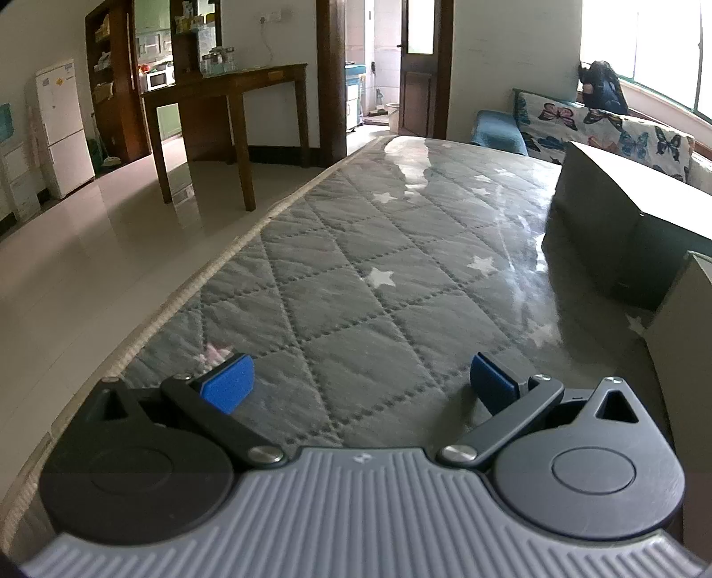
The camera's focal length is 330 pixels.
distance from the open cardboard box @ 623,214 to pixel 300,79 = 7.2 feet
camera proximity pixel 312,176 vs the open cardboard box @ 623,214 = the open cardboard box @ 623,214
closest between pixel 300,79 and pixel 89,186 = pixel 300,79
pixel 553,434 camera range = 0.2 feet
